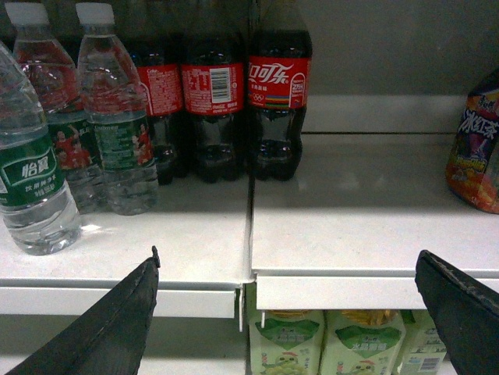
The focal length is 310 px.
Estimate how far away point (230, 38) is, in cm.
36.3
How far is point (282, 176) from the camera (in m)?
0.433
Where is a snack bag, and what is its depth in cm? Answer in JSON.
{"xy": [364, 339], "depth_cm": 37.6}
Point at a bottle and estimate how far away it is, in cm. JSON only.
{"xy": [113, 95], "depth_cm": 31.1}
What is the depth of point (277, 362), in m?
0.418
